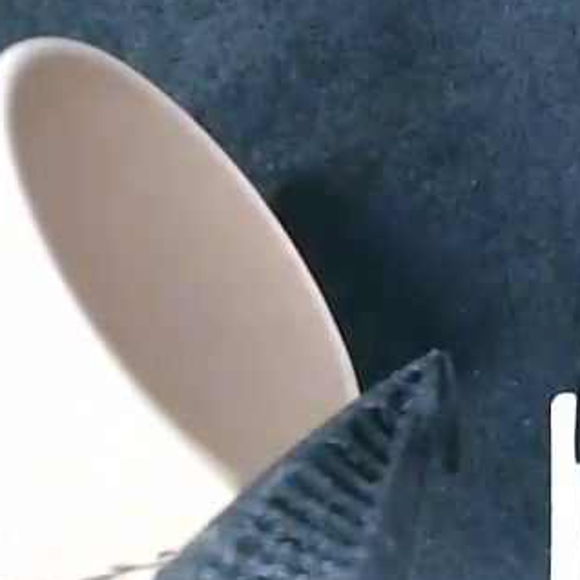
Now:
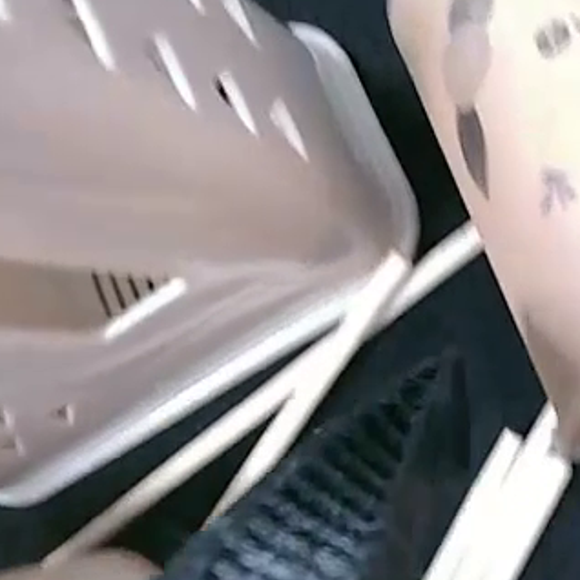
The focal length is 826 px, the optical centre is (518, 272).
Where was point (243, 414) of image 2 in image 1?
out of view
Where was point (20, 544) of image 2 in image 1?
out of view
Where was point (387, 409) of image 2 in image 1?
on the gripper
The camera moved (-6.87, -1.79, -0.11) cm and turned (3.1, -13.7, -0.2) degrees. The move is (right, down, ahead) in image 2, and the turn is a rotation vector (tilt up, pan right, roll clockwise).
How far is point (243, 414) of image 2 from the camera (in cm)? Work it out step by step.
Match in image 1: out of view, so can't triangulate
Depth by eye ≈ 20.1 cm
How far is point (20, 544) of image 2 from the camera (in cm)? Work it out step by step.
Match in image 1: out of view, so can't triangulate
Depth by eye ≈ 22.4 cm
